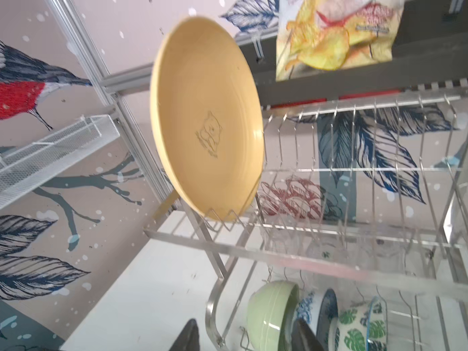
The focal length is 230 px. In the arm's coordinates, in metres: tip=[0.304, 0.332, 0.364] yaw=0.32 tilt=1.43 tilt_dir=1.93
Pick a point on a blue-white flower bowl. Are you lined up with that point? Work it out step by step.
Blue-white flower bowl: pixel (322, 316)
Where the gripper would land if lowered vertically: below the image
Error right in the image: about 0.056 m
Error up in the image: about 0.108 m
Image right, in the arm's axes = (cos(yaw), sin(yaw)) = (cos(0.32), sin(0.32)) = (0.949, 0.315)
Image up, in the arm's axes = (-sin(yaw), cos(yaw)) = (-0.315, 0.949)
Move = error right * image right + error up * image up = 0.056 * (0.949, 0.315) + 0.108 * (-0.315, 0.949) = (0.019, 0.120) m
New position = tip + move = (0.304, 0.332) + (0.019, 0.120) = (0.323, 0.452) m
Distance to move = sqrt(0.019^2 + 0.120^2) = 0.121 m
Lined up (within 0.02 m)? 0.121 >= 0.02, so no
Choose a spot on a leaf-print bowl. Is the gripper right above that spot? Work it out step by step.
Leaf-print bowl: pixel (361, 336)
Where the gripper would land if lowered vertically: below the image
Error right in the image: about 0.091 m
Error up in the image: about 0.078 m
Image right, in the arm's axes = (cos(yaw), sin(yaw)) = (cos(0.32), sin(0.32)) = (0.949, 0.315)
Image up, in the arm's axes = (-sin(yaw), cos(yaw)) = (-0.315, 0.949)
Move = error right * image right + error up * image up = 0.091 * (0.949, 0.315) + 0.078 * (-0.315, 0.949) = (0.062, 0.103) m
New position = tip + move = (0.304, 0.332) + (0.062, 0.103) = (0.366, 0.435) m
Distance to move = sqrt(0.062^2 + 0.103^2) = 0.120 m
Lined up (within 0.02 m)? 0.120 >= 0.02, so no
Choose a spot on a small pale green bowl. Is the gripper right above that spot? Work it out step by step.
Small pale green bowl: pixel (268, 322)
Where the gripper would land if lowered vertically: below the image
Error right in the image: about -0.015 m
Error up in the image: about 0.111 m
Image right, in the arm's axes = (cos(yaw), sin(yaw)) = (cos(0.32), sin(0.32)) = (0.949, 0.315)
Image up, in the arm's axes = (-sin(yaw), cos(yaw)) = (-0.315, 0.949)
Move = error right * image right + error up * image up = -0.015 * (0.949, 0.315) + 0.111 * (-0.315, 0.949) = (-0.049, 0.101) m
New position = tip + move = (0.304, 0.332) + (-0.049, 0.101) = (0.255, 0.433) m
Distance to move = sqrt((-0.049)^2 + 0.101^2) = 0.112 m
Lined up (within 0.02 m)? 0.112 >= 0.02, so no
